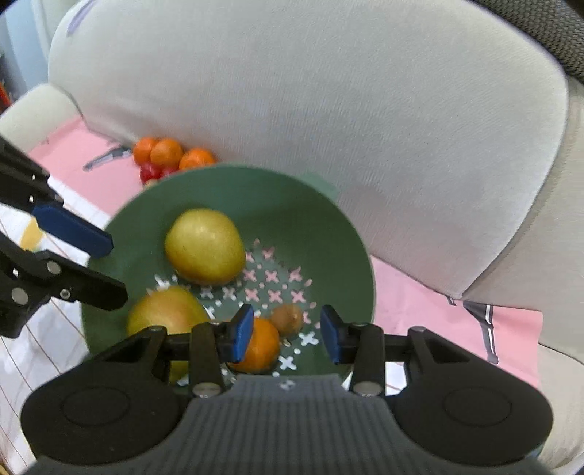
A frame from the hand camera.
Let me check the distance from the point at column 255, row 61 to the point at column 330, row 165. Measure in cm. No need to be exact. Use a full sentence.

From the point at column 255, row 61 to the point at column 330, row 165 it is 13 centimeters.

Please tell me the depth of the point at column 411, row 110 as seen from the camera. Measure in cm. No need to be exact. Use a full sentence.

Seen from the camera, the point at column 411, row 110 lies at a depth of 19 centimeters.

i need the depth for the point at column 303, row 246
Measure in cm. No need to be exact. Use a full sentence.

The range from the camera to the point at column 303, row 246 is 23 centimeters.

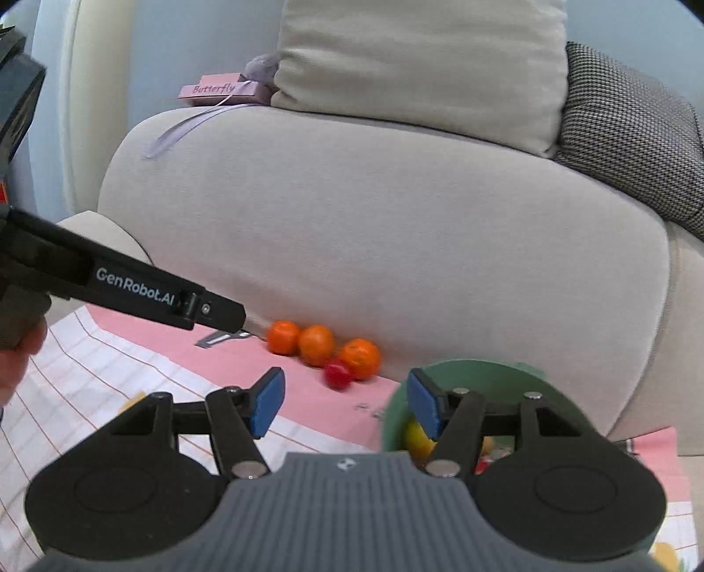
Let me check the distance from the point at column 465, row 422 to the point at column 350, row 390. Measure in cm. No need to be exact. Use a full sentence.

From the point at column 465, row 422 to the point at column 350, row 390 it is 26 centimeters.

Please tell me the depth of the point at column 360, row 148 as seen from the camera. Measure in cm. No need to be exact. Use a full sentence.

Seen from the camera, the point at column 360, row 148 lies at a depth of 34 centimeters.

i need the depth for the point at column 320, row 80
Measure in cm. No need to be exact. Use a full sentence.

The range from the camera to the point at column 320, row 80 is 35 centimeters.

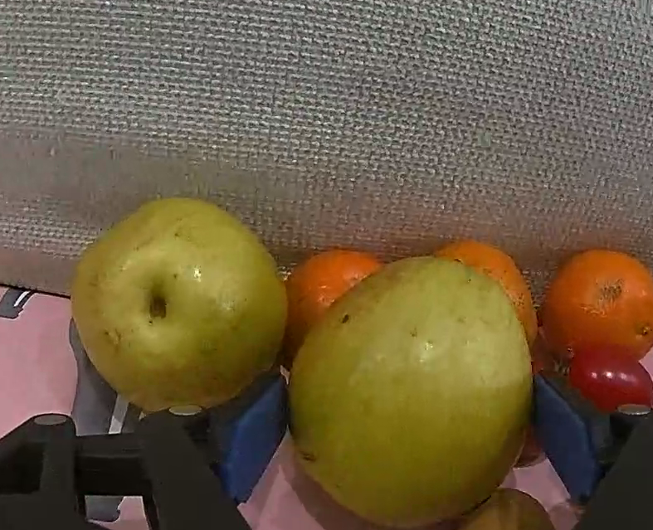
Let me check the distance from the point at column 592, row 432 to the point at column 612, row 369. Measure in cm. No need to be exact. Use a full sentence.

From the point at column 592, row 432 to the point at column 612, row 369 it is 8 centimeters.

Please tell me the depth of the point at column 109, row 454 as seen from the camera. Measure in cm. No need to be exact. Use a full sentence.

Seen from the camera, the point at column 109, row 454 lies at a depth of 10 centimeters.

i need the depth for the point at column 612, row 369
Measure in cm. No need to be exact. Use a full sentence.

The range from the camera to the point at column 612, row 369 is 17 centimeters.

